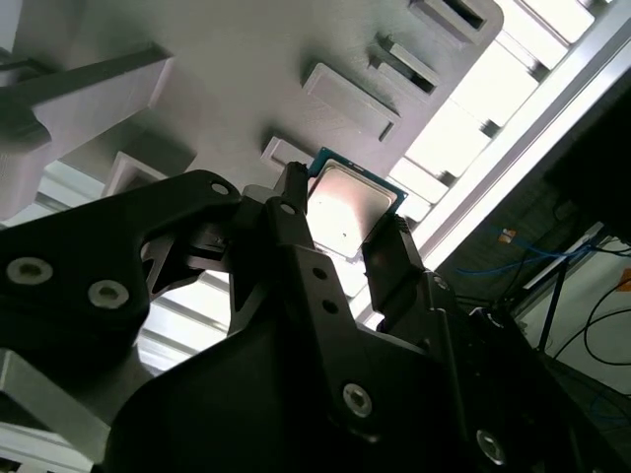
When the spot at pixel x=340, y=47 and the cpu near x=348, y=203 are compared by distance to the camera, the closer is the cpu near x=348, y=203.
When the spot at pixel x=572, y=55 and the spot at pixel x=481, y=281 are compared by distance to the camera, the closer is the spot at pixel x=572, y=55.
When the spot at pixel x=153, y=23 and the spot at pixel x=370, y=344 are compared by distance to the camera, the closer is the spot at pixel x=370, y=344.
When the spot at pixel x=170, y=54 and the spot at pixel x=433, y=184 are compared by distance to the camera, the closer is the spot at pixel x=170, y=54.
